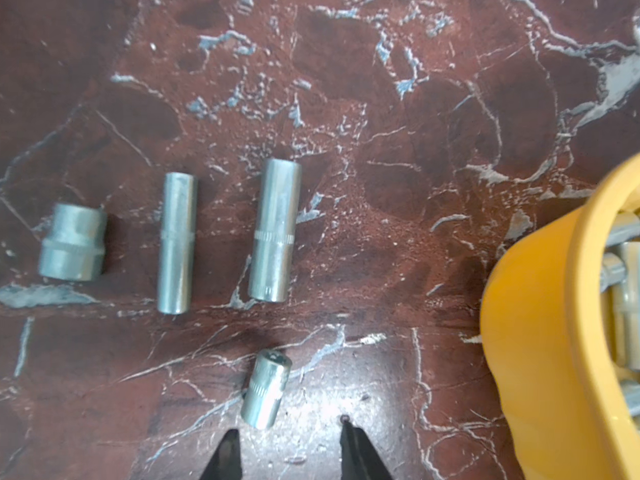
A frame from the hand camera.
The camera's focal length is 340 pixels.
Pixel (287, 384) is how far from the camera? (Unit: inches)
Measured from the camera, pixel (287, 384) is 5.5 inches away.
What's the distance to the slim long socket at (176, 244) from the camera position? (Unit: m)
The slim long socket at (176, 244) appears at a camera distance of 0.117 metres.
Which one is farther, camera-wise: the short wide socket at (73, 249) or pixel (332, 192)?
Comparing pixel (332, 192) and the short wide socket at (73, 249), the more distant object is pixel (332, 192).
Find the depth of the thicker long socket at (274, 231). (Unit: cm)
The thicker long socket at (274, 231) sits 12.2 centimetres from the camera.
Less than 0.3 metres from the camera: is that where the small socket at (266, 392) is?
yes
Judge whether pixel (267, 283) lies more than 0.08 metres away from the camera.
yes
